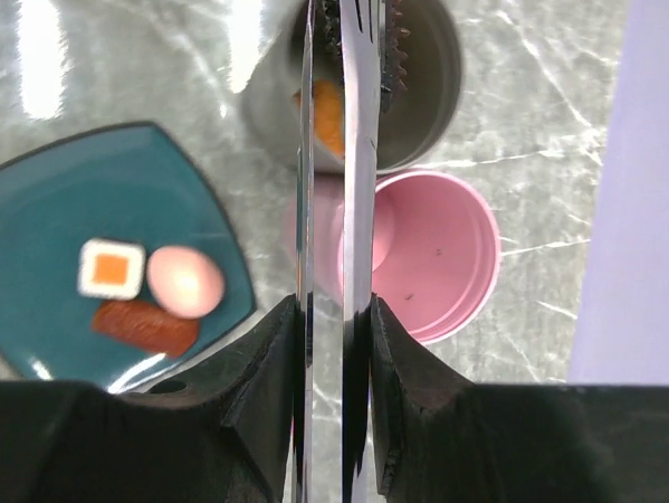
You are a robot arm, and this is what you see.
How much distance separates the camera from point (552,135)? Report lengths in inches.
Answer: 17.7 in
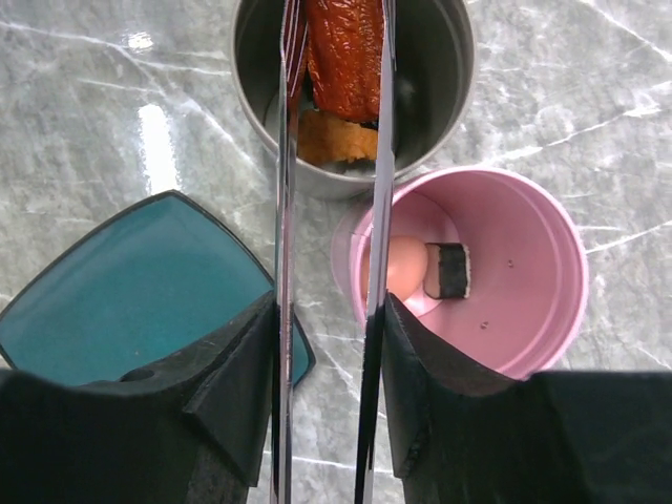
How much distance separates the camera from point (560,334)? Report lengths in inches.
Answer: 7.5 in
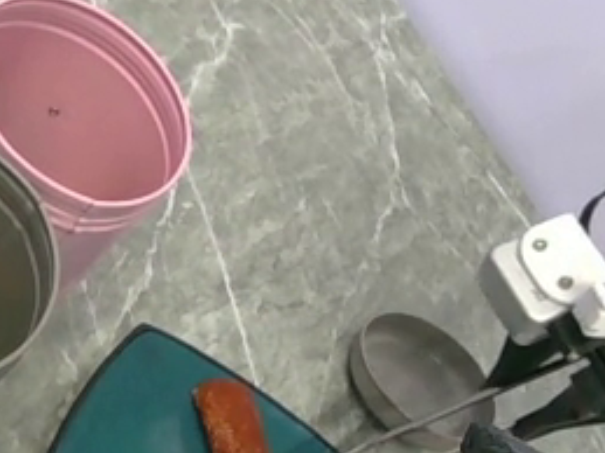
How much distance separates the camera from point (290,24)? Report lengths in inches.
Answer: 31.3 in
